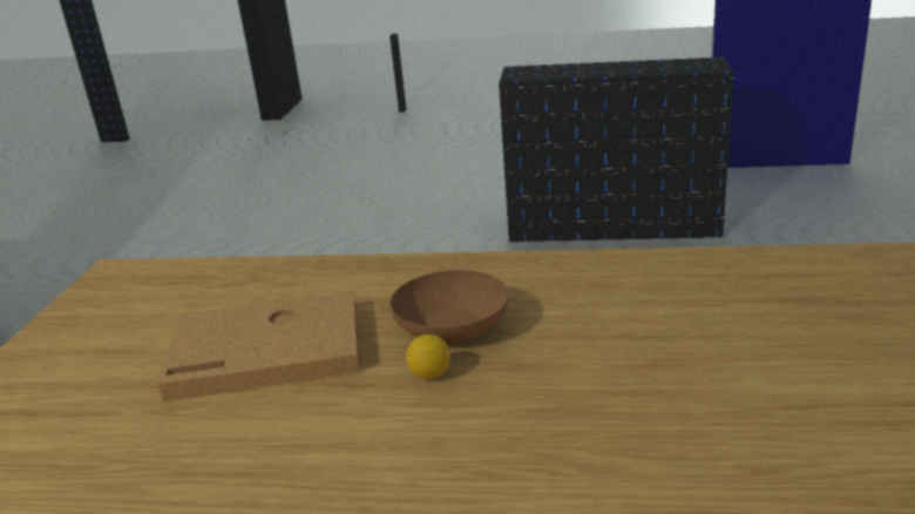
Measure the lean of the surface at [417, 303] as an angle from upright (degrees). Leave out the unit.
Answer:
46
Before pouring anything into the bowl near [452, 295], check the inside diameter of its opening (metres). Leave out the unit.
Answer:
0.12
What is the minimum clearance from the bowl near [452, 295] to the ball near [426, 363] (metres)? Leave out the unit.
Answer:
0.01
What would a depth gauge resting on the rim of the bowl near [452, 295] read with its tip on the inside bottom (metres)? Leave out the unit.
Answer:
0.04
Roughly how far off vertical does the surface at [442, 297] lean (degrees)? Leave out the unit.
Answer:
49
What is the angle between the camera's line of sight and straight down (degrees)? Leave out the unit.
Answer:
64
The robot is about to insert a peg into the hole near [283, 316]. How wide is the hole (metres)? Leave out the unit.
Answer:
0.03
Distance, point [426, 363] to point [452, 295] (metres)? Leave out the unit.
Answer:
0.16
